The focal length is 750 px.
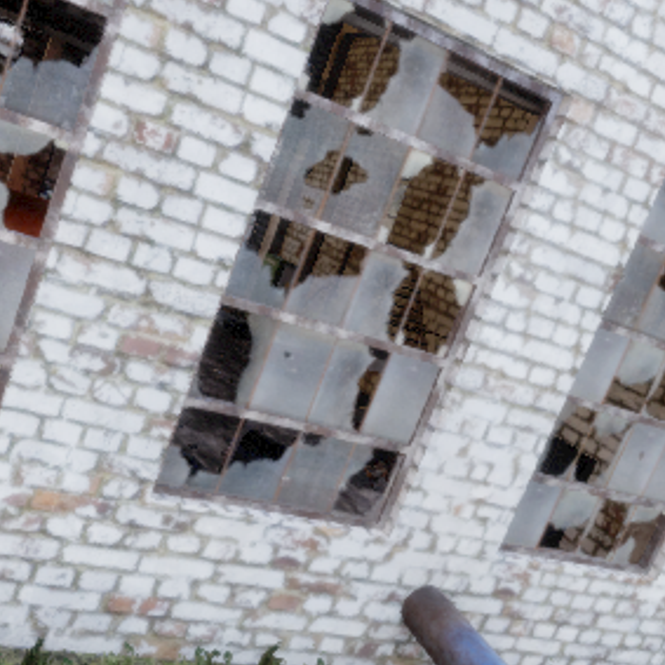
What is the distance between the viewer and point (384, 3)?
6.86 metres

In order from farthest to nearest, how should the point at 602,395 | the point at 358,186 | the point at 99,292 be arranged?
the point at 358,186
the point at 602,395
the point at 99,292

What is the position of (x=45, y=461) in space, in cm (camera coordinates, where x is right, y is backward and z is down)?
(-266, -670, 118)

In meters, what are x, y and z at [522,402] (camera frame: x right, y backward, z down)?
(2.12, -8.93, 0.79)

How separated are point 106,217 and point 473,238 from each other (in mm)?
12210

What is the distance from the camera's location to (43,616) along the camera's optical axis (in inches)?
283

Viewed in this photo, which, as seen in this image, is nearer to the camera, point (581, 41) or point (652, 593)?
point (581, 41)

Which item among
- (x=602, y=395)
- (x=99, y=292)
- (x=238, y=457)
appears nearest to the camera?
(x=99, y=292)

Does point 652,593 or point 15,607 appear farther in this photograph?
point 652,593

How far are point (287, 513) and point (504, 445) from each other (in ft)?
8.74

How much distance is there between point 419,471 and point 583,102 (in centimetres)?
429

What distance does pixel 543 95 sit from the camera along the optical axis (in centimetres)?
795

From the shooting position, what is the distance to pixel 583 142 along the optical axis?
817cm

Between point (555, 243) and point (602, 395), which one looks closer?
point (555, 243)

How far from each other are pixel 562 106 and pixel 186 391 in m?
4.85

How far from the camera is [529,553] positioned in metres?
9.97

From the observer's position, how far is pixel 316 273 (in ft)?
76.7

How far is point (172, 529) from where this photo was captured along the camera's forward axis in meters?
7.49

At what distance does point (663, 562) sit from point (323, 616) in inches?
202

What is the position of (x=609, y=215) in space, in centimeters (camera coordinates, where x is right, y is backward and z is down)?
(299, -862, -131)

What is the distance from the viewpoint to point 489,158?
57.1 feet

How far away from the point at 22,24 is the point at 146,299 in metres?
17.9

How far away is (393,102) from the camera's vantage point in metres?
21.9
